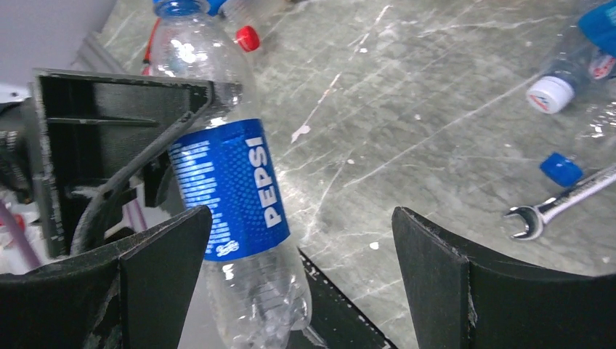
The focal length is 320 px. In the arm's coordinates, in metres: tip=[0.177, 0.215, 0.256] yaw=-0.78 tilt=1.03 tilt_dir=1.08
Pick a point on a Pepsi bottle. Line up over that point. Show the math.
Pepsi bottle: pixel (233, 197)
Where the gripper would land: (398, 207)
Gap right in the picture ≈ -0.047 m
Gap up in the picture ≈ 0.008 m
Picture right, in the arm's axes = (cos(yaw), sin(yaw)) = (cos(-0.78), sin(-0.78)) = (0.711, -0.703)
Picture up, in the arm's axes = (-sin(yaw), cos(yaw)) = (0.703, 0.711)
Move = gap right × picture right + gap up × picture up = -0.047 × (0.711, -0.703) + 0.008 × (0.703, 0.711) = (-0.028, 0.039) m
Goal = tip + move = (0.177, 0.215) + (-0.028, 0.039) = (0.149, 0.254) m
Distance to move = √((-0.028)² + 0.039²) = 0.048 m
Lined up already (within 0.02 m)? 0.048 ≥ 0.02, so no
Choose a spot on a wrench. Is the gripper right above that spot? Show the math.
Wrench: pixel (559, 204)
Where the gripper would land: (398, 207)
Gap right in the picture ≈ 0.155 m
Gap up in the picture ≈ 0.003 m
Picture right, in the arm's axes = (cos(yaw), sin(yaw)) = (cos(-0.78), sin(-0.78)) = (0.711, -0.703)
Picture up, in the arm's axes = (-sin(yaw), cos(yaw)) = (0.703, 0.711)
Move = gap right × picture right + gap up × picture up = 0.155 × (0.711, -0.703) + 0.003 × (0.703, 0.711) = (0.112, -0.107) m
Goal = tip + move = (0.177, 0.215) + (0.112, -0.107) = (0.289, 0.108) m
Distance to move = √(0.112² + (-0.107)²) = 0.155 m
Lined up (within 0.02 m)? 0.155 ≥ 0.02, so no
